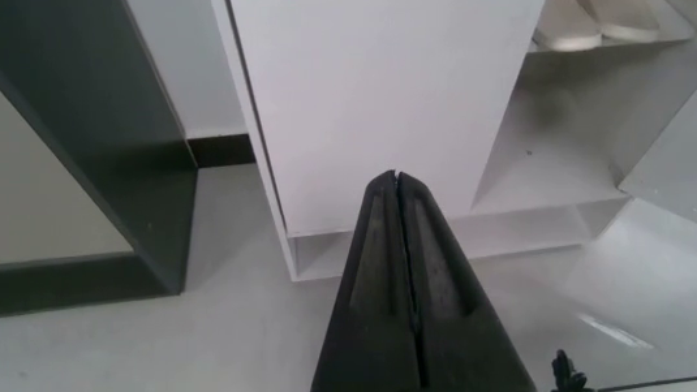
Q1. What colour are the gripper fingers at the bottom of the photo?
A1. Black

Q2. Which object, point (x=601, y=68) or the closed door @ (x=377, y=82), has more distance to the camera?
A2. point (x=601, y=68)

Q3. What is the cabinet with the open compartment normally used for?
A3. Storing shoes or other items

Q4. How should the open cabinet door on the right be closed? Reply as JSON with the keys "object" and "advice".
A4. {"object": "open cabinet door", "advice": "Push it gently along its hinge arc and check that nothing is in the way before it shuts."}

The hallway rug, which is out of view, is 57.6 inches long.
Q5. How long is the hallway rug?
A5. The hallway rug is 57.6 inches long.

